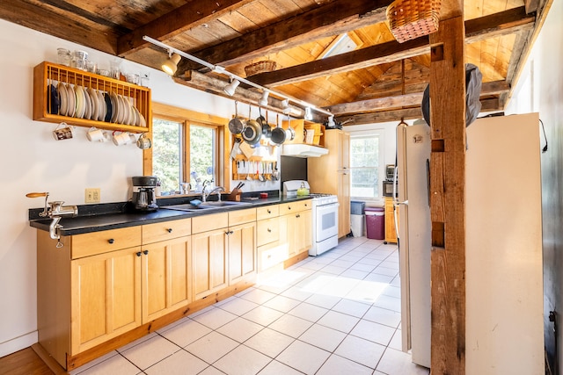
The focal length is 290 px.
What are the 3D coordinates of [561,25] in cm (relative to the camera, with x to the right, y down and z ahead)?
(160, -92, 166)

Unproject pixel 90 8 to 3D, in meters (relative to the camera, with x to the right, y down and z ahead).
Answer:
(-1.45, -1.36, 2.21)

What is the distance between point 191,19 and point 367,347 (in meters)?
2.69

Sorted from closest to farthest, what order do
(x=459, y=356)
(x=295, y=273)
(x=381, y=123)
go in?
(x=459, y=356) → (x=295, y=273) → (x=381, y=123)

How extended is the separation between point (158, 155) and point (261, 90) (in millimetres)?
1669

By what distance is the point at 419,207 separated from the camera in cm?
192

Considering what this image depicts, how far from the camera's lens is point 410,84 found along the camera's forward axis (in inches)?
198

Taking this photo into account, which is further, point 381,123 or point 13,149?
point 381,123

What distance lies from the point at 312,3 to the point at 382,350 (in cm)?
263

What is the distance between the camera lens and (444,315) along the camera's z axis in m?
1.53

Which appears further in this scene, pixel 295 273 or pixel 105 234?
pixel 295 273

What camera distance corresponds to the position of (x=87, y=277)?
6.09 ft

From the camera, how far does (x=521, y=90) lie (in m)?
3.31

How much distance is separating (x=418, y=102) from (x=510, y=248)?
3.36m

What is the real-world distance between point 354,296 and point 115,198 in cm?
247

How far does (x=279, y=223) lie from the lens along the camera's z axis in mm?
3680

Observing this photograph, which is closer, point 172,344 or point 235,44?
point 172,344

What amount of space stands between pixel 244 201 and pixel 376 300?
1.87 m

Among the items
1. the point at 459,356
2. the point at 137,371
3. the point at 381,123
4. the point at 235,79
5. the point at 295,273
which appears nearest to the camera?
the point at 459,356

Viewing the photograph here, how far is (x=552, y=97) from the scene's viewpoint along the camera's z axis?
183 centimetres

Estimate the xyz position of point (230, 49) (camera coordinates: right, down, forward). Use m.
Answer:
(-0.48, -1.31, 2.78)

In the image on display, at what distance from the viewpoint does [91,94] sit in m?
2.21

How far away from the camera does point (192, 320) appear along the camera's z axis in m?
2.50
